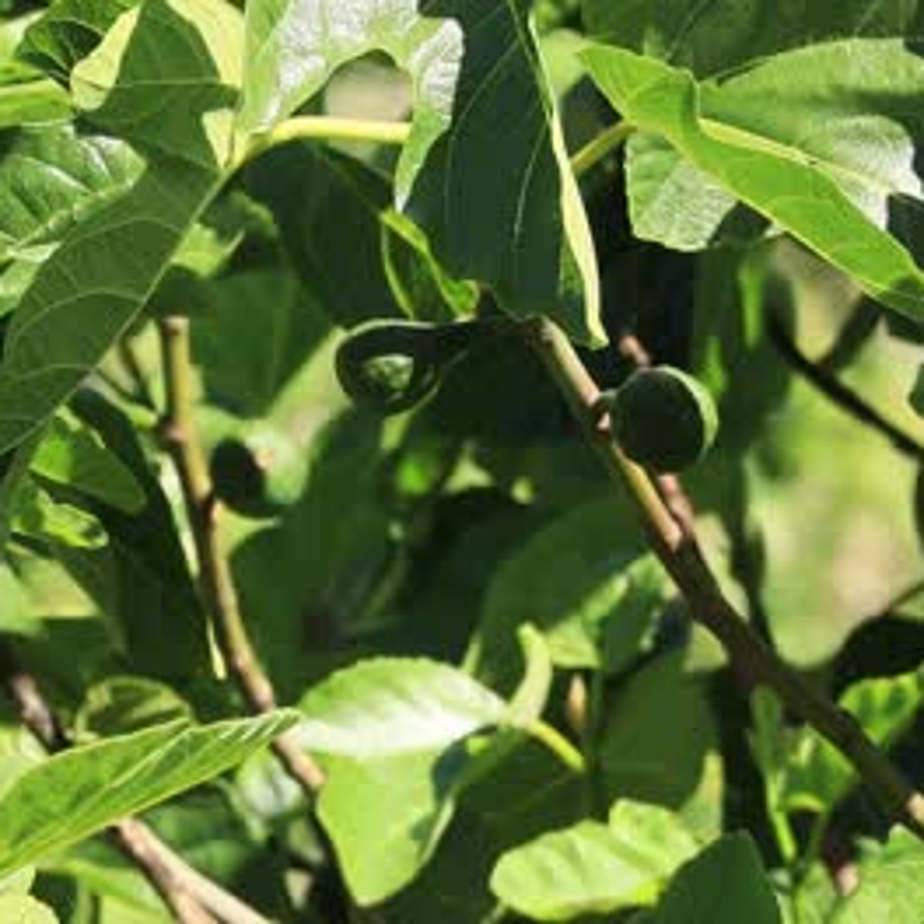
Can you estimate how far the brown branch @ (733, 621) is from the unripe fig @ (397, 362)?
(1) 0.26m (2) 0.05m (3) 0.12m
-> 3
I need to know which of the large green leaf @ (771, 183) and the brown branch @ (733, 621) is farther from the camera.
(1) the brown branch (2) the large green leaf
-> 1
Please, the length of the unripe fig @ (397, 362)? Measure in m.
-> 0.04m.
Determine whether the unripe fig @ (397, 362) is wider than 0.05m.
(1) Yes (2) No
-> 2
